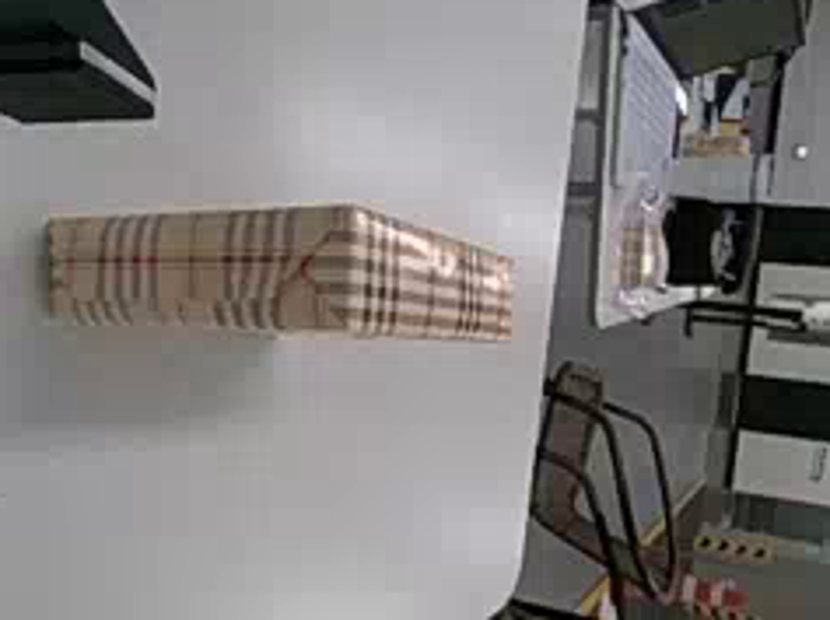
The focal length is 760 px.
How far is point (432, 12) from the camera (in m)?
0.396
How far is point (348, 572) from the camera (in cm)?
40.7
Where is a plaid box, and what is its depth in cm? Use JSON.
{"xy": [327, 267], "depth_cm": 18.0}
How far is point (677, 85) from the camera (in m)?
1.409
